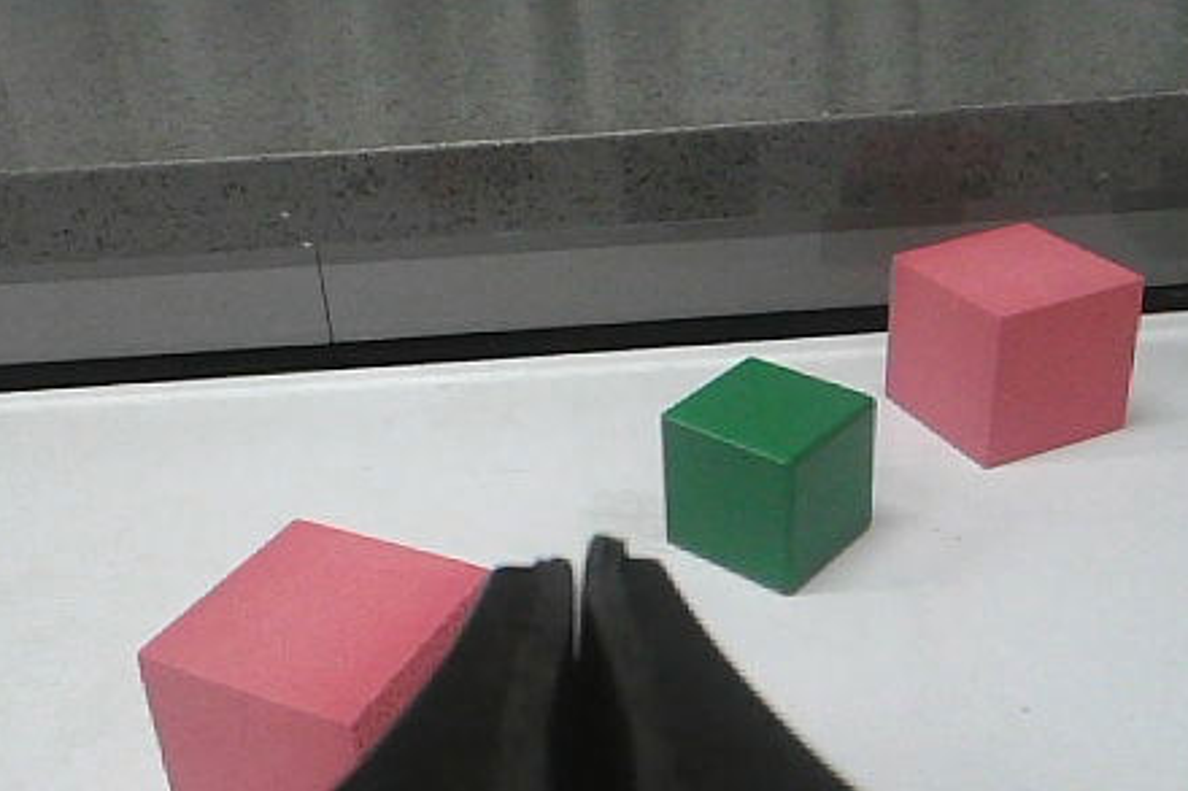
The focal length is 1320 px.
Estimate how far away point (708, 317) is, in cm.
54.7
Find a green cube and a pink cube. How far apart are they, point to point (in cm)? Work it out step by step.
Green cube: pixel (768, 468), depth ~ 38.1 cm
Pink cube: pixel (290, 676), depth ~ 29.4 cm
Difference across the image ~ 12.5 cm
Depth difference = 38.1 - 29.4 = 8.7 cm
Distance = sqrt(difference across the image**2 + depth difference**2) = sqrt(12.5**2 + 8.7**2) = 15.2 cm
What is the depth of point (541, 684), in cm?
9.9
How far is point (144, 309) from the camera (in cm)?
54.0
